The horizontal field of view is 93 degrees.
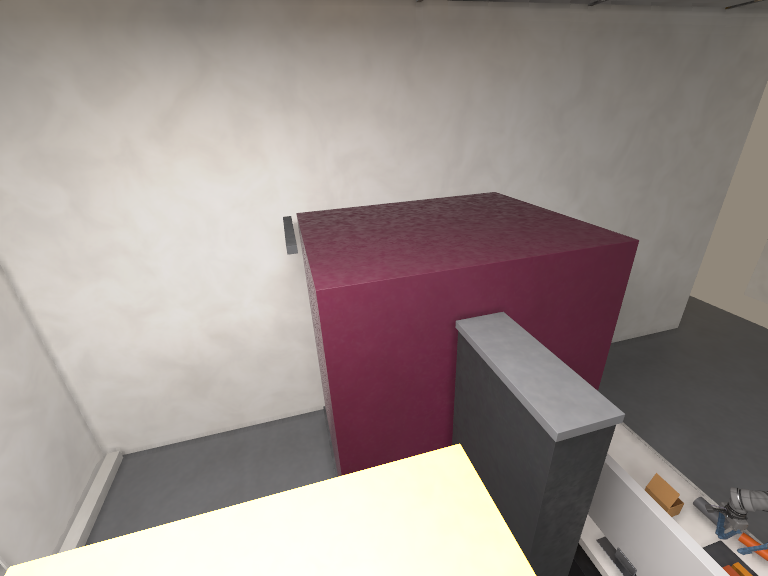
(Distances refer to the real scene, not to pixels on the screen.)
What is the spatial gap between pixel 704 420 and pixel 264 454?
4053mm

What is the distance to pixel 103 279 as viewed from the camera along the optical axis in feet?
8.721

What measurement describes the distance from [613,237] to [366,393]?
1536mm

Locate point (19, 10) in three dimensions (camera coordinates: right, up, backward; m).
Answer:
(-1.998, 1.521, -1.990)

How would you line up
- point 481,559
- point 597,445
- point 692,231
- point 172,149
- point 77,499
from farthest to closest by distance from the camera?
point 692,231 > point 77,499 > point 172,149 > point 597,445 > point 481,559

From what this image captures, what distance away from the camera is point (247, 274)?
2930 millimetres

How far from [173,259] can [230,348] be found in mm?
889

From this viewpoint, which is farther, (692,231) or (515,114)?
(692,231)

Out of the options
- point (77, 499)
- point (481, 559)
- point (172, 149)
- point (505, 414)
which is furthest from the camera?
point (77, 499)

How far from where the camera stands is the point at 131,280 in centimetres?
271.2

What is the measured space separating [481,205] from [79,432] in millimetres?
3693

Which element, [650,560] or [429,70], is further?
[429,70]

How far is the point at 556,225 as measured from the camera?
2.166 m

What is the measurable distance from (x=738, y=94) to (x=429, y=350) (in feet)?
13.828

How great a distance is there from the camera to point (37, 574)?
0.591 meters

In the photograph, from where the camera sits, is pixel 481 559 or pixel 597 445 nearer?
pixel 481 559

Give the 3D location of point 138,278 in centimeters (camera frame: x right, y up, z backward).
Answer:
(-183.9, 7.1, -272.0)

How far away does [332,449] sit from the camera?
311.4 cm

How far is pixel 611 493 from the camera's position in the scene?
5.496 ft

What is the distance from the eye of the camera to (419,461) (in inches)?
29.56

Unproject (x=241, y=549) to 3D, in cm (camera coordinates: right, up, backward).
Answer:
(-24.0, -44.1, -61.2)

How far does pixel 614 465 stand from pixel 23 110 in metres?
3.743

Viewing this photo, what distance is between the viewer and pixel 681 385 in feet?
12.448
